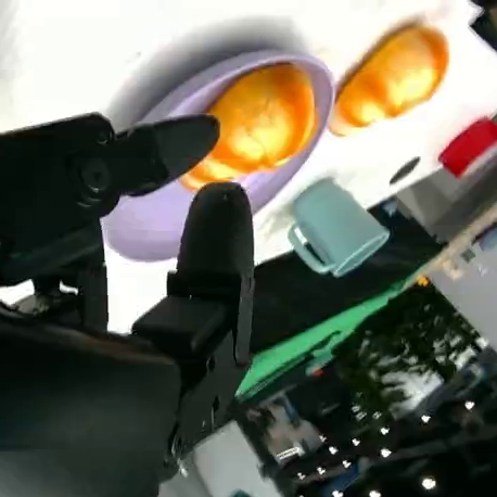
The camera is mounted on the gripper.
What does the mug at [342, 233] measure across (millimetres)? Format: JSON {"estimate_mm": 109}
